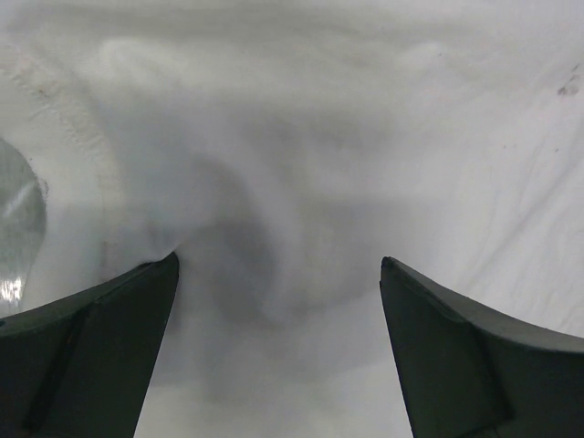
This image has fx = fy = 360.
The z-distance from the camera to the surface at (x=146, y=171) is 14.1 centimetres.
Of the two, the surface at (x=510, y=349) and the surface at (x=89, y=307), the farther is the surface at (x=89, y=307).
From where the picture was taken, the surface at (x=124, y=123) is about 13.4 centimetres away.
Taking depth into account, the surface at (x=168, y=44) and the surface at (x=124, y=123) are 3.4 centimetres apart.
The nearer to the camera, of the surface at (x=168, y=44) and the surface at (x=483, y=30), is the surface at (x=168, y=44).
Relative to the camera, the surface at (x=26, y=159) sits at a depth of 12.5 centimetres.
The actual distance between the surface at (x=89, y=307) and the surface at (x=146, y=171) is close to 6.6 centimetres.
